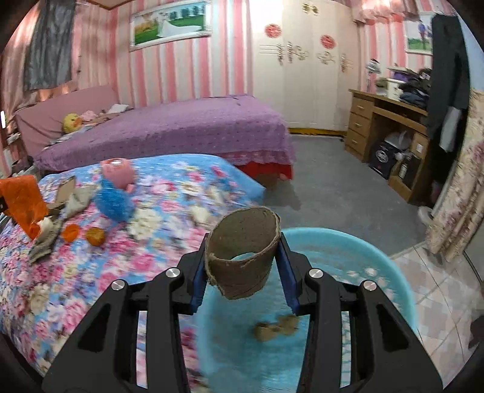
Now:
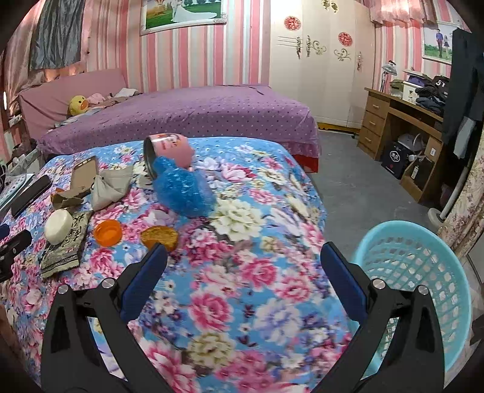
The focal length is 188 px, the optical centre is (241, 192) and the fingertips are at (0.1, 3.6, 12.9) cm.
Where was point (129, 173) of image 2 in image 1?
[91, 190]
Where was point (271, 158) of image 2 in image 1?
[198, 172]
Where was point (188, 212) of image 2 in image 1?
[114, 218]
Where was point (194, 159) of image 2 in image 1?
[138, 177]
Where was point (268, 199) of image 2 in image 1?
[174, 208]
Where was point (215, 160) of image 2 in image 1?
[153, 177]
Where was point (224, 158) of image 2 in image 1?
[161, 174]
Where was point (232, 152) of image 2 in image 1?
[168, 169]
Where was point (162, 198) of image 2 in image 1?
[101, 209]
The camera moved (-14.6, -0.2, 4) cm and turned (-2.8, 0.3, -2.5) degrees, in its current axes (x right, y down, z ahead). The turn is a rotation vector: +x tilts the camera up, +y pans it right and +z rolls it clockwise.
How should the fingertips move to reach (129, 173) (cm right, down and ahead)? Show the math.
Same point in image 1: (91, 190)
Lens distortion: too large to triangulate
Estimated depth: about 26.9 cm
Right of the camera: about -18.7 cm
Down from the camera: about -3.1 cm
From the fingertips = (right, down, depth) - fingertips = (-18.7, -3.1, 26.9) - (0.1, 3.6, 12.9) = (-18.8, -6.7, 14.0) cm
Would the fingertips close on that exact spot? no
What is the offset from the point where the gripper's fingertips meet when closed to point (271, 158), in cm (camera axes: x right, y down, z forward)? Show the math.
Same point in image 1: (198, 172)
Lens distortion: small
With the camera's turn undone = (198, 172) rotated by (2.8, -0.3, 2.5) degrees = (198, 161)
Parallax in x = 198 - 271 = -73 px
Pixels from centre = 198 - 241 = -43 px
Depth = (focal length * move right - pixels from centre * move ahead) / parallax = (188 * (-14.6) - (-43) * 4) / (-73) = (-2744.8 - (-172)) / (-73) = -2572.8 / (-73) = 35.2 cm
Right of the camera: about 5.8 cm
Down from the camera: about -6.5 cm
From the fingertips = (right, down, depth) - fingertips = (5.8, -6.5, 35.2) - (0.1, 3.6, 12.9) = (5.7, -10.1, 22.3) cm
Would the fingertips close on that exact spot? no
